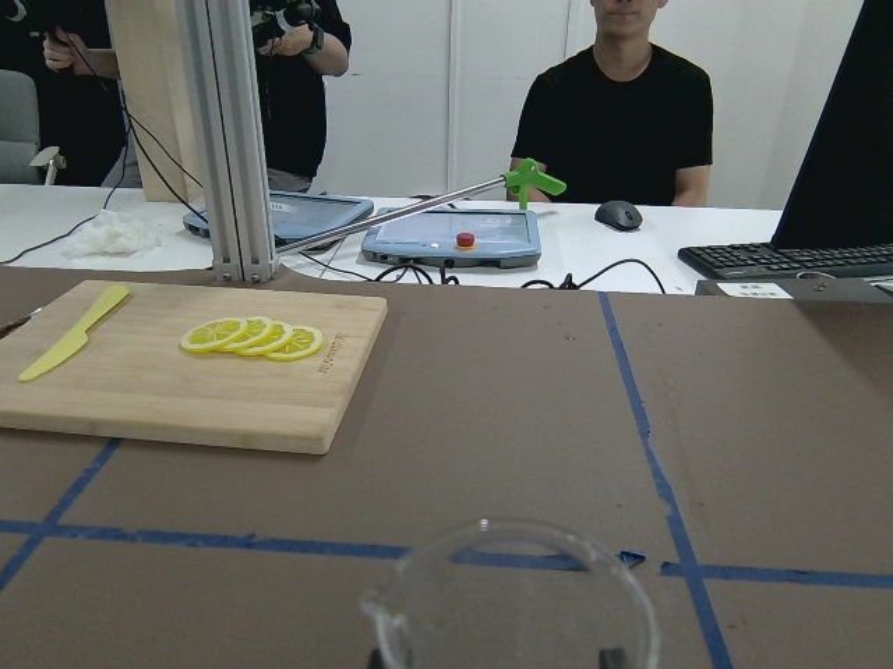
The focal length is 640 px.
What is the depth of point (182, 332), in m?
0.59
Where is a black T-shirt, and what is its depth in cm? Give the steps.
Location: (611, 138)
Opposite edges: (519, 122), (711, 127)
Apparent size = √((711 − 519)² + (127 − 122)²) = 192 px
True size ≈ 46.7 cm
Depth = focal length × true size / apparent size = 640 × 46.7 / 192 = 155.7 cm
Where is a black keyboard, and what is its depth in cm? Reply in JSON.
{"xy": [733, 261], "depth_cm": 105.0}
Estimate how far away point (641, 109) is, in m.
1.56
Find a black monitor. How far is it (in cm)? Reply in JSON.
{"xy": [839, 208], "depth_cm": 74.5}
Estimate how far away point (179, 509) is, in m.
0.42
